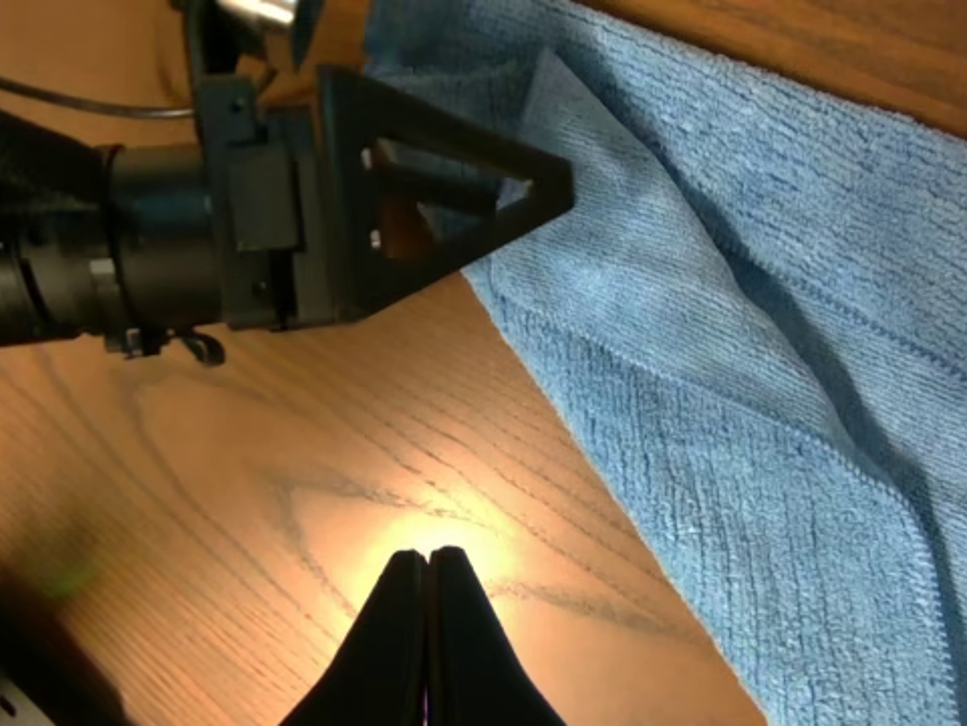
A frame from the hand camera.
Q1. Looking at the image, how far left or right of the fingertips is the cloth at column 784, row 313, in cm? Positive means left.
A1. -12.0

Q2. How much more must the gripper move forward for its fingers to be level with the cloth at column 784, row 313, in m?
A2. 0.133

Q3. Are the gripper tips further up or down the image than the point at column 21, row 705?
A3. up

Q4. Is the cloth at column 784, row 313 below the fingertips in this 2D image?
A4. no

